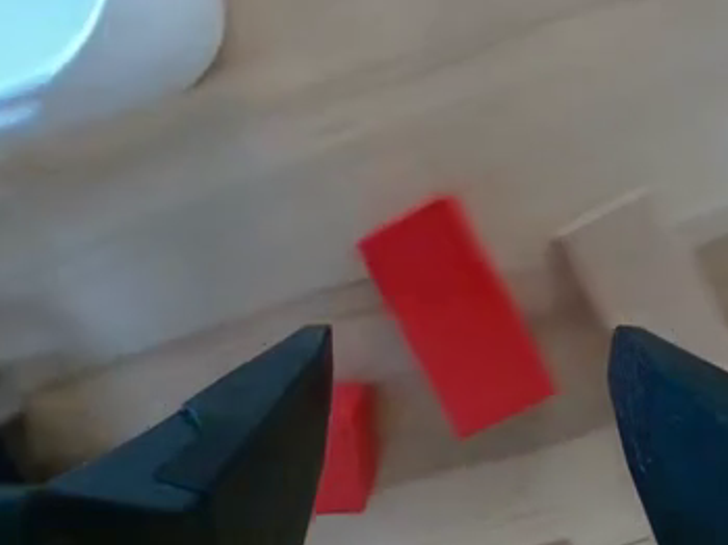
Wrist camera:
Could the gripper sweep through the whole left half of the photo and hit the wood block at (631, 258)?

No

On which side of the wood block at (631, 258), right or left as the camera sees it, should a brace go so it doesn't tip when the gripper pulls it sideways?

Left

